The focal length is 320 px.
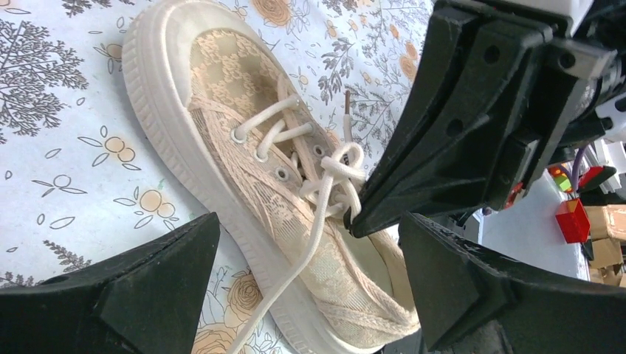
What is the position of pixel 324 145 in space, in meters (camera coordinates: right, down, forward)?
(0.006, -0.022, 0.204)

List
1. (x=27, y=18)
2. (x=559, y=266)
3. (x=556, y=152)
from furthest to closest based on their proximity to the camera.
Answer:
(x=559, y=266)
(x=556, y=152)
(x=27, y=18)

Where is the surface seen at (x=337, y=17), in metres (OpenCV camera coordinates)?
(0.026, -0.185, 0.358)

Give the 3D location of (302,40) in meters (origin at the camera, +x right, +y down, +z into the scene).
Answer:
(-0.012, -0.135, 0.307)

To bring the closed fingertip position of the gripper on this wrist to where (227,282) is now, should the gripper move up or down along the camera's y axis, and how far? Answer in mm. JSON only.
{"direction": "down", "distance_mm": 45}

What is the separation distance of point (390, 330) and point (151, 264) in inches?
5.27

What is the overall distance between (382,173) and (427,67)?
0.057 meters

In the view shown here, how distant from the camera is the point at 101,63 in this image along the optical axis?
18.5cm

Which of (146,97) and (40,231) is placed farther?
(146,97)

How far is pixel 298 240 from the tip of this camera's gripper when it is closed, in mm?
20

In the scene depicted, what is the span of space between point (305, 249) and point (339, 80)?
21.9 centimetres

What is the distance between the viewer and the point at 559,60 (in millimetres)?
125

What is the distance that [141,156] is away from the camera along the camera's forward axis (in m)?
0.184

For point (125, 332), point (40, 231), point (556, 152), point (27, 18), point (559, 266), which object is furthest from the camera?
point (559, 266)

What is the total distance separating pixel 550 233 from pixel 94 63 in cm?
75.0

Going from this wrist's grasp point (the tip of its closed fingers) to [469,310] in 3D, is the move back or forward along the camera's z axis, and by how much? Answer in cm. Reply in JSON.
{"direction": "back", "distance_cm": 6.5}

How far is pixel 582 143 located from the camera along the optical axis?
1.090 ft

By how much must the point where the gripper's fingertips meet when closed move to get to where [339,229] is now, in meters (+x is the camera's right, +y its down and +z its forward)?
(0.017, 0.009, 0.032)

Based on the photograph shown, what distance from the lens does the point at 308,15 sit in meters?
0.324

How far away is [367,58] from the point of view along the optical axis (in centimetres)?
37.4

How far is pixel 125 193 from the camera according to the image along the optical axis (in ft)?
0.568

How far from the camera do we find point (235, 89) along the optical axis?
19.7 cm

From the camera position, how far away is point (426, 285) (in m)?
0.116

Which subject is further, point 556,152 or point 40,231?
point 556,152

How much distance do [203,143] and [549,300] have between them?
0.152m

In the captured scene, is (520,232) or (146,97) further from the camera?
(520,232)

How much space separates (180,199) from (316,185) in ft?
0.275
